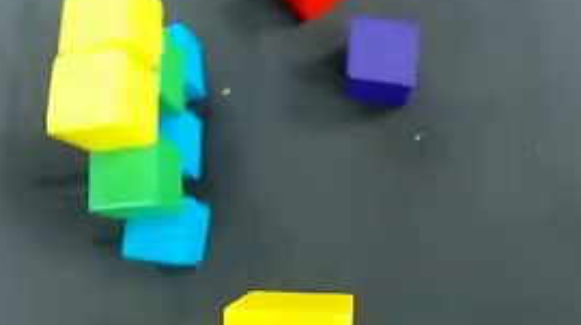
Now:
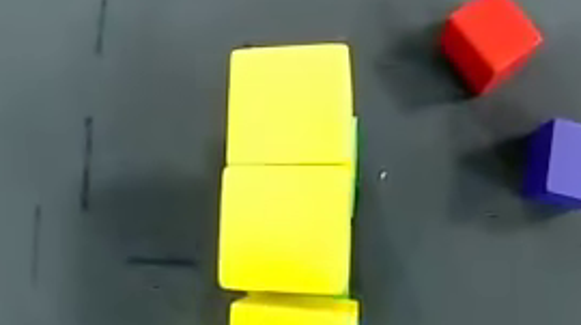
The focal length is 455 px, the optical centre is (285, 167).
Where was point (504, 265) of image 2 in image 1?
[335, 159]
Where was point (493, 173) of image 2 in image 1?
[323, 80]
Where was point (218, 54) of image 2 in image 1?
hidden
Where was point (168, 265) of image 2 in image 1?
[65, 181]
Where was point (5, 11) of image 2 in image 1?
out of view
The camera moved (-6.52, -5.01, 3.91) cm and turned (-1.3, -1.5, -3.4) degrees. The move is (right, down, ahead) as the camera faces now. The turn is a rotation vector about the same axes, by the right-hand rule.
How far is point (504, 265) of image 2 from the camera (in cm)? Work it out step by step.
Match in image 1: (335, 159)
Lens distortion: too large to triangulate
Estimated depth ≈ 17.8 cm
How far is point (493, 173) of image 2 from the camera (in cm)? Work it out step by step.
Match in image 1: (323, 80)
Lens distortion: too large to triangulate
Estimated depth ≈ 18.5 cm
